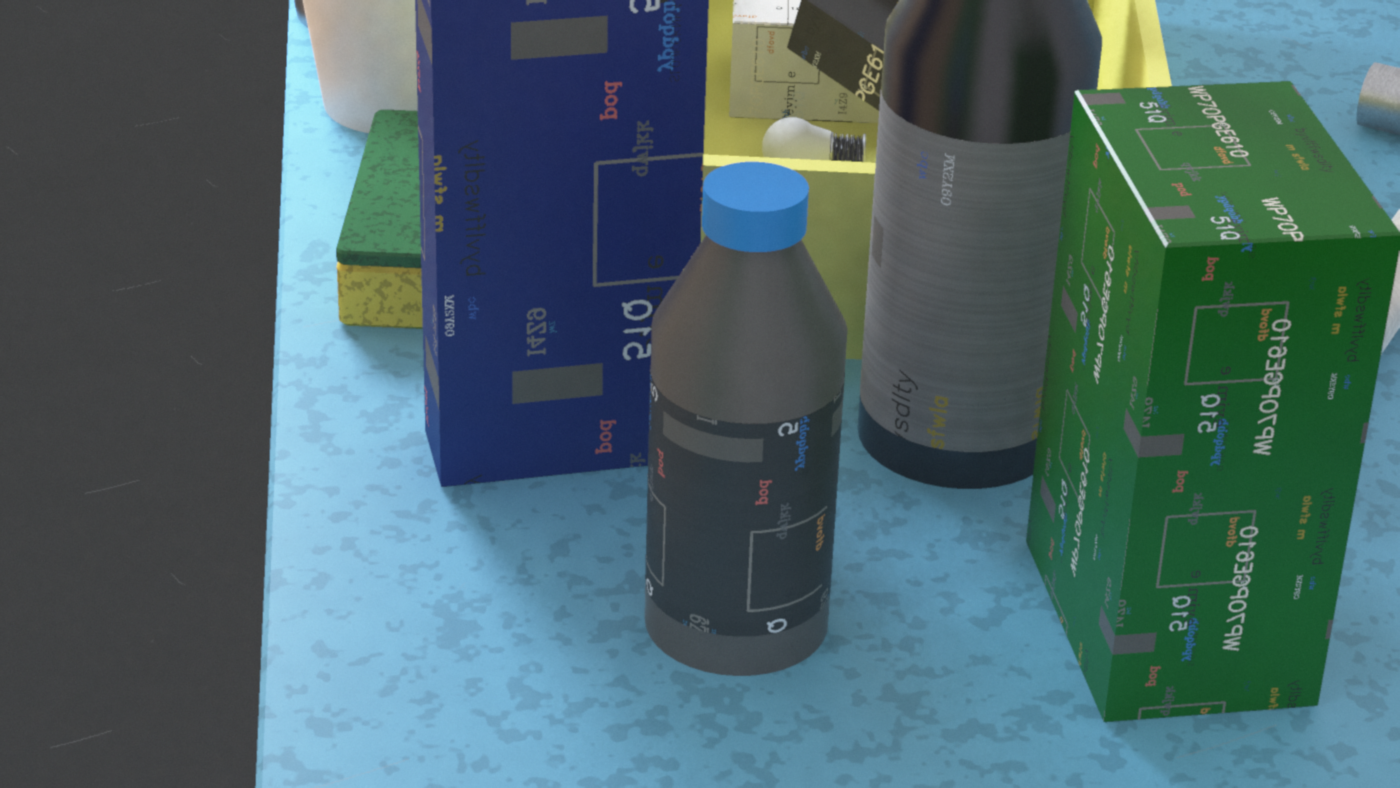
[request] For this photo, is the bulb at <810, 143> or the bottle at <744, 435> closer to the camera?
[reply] the bottle
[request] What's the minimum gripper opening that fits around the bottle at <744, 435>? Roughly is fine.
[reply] ~6 cm
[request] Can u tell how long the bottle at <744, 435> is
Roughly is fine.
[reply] ~16 cm
